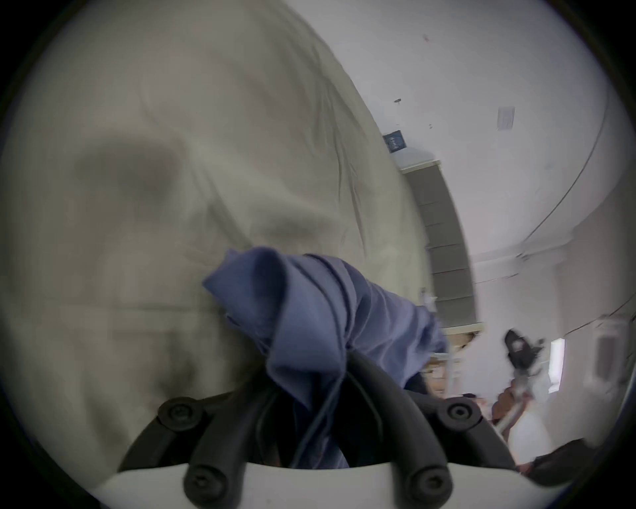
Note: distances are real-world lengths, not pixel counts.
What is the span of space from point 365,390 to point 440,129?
144.8 centimetres

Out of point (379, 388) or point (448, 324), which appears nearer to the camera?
point (379, 388)

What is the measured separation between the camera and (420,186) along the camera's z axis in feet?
3.859

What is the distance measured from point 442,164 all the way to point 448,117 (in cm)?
45.2

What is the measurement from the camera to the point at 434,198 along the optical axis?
110.5 centimetres

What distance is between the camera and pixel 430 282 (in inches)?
38.56

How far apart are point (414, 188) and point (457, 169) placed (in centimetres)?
51.8

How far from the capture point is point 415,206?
112.1 cm

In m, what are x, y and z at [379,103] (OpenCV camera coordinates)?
(0.347, -0.853, 0.800)

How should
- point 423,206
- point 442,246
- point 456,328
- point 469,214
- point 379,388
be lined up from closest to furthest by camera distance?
point 379,388 → point 456,328 → point 442,246 → point 423,206 → point 469,214

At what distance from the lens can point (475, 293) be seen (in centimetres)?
83.0

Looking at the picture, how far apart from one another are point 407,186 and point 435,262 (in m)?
0.517

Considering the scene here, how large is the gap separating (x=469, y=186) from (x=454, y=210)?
2.269 ft

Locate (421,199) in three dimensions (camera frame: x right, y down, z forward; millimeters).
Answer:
(721, -390, 1149)

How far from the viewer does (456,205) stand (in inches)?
63.58

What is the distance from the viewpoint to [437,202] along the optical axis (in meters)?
1.087

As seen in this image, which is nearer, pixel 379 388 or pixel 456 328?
pixel 379 388

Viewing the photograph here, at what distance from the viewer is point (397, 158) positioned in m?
1.216

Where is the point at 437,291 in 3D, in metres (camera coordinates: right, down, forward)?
(0.698, 0.215, 0.954)

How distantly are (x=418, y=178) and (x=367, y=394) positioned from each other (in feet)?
4.890

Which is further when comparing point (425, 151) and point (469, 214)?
point (469, 214)

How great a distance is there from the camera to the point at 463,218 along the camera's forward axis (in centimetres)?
180.3

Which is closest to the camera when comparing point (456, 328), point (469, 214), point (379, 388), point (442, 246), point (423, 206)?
point (379, 388)
